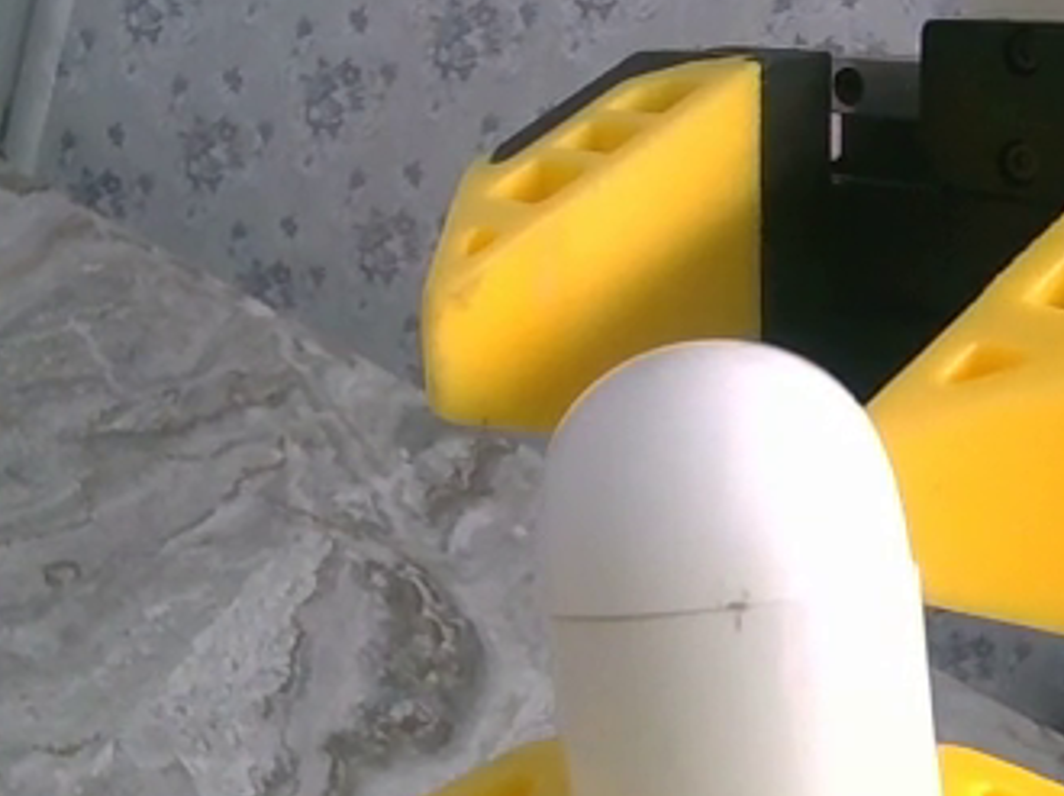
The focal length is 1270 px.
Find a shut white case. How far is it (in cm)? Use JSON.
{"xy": [736, 697], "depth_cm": 6.4}
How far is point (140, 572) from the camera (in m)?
0.47
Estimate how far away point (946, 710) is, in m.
0.62
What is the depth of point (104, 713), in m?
0.41
